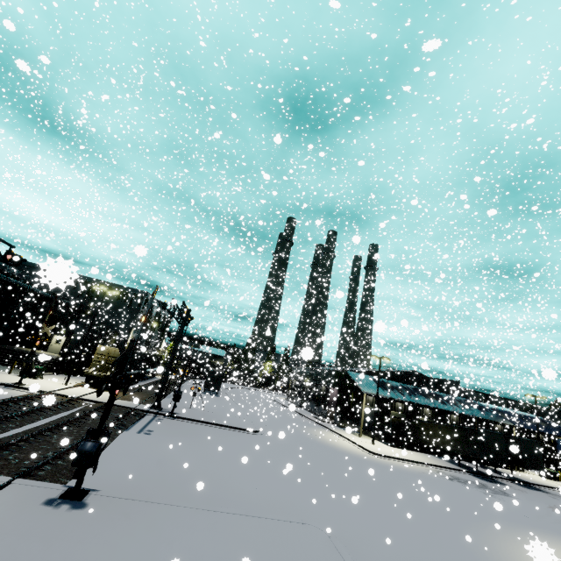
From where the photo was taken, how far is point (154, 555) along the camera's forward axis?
7.30 metres

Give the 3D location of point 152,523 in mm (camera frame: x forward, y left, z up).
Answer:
(8602, 3911, -7459)

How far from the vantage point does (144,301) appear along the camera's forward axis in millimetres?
59062

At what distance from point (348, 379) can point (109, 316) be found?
156 feet

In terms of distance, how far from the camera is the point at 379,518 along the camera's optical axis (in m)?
13.3

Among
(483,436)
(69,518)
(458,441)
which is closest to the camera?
(69,518)

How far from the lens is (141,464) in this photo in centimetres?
1343

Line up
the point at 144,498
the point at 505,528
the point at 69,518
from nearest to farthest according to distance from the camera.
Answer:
the point at 69,518 → the point at 144,498 → the point at 505,528

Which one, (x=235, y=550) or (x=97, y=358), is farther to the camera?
(x=97, y=358)

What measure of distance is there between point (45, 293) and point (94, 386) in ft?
67.6

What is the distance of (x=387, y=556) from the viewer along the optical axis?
403 inches

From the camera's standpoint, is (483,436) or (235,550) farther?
(483,436)

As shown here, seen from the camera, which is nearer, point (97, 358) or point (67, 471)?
point (67, 471)

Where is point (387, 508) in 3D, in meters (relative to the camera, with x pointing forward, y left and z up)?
(14.71, -5.63, -11.98)

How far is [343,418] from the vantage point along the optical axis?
4088 cm

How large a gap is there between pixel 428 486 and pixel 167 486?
1931cm

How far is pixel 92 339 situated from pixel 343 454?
135ft

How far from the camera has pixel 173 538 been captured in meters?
8.12

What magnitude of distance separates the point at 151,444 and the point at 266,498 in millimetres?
7818

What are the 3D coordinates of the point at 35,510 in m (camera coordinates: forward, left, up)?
(8.00, 6.99, -6.56)

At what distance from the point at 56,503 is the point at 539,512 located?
30106 millimetres

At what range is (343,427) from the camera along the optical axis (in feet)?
134

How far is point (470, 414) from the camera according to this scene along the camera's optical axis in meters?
39.8
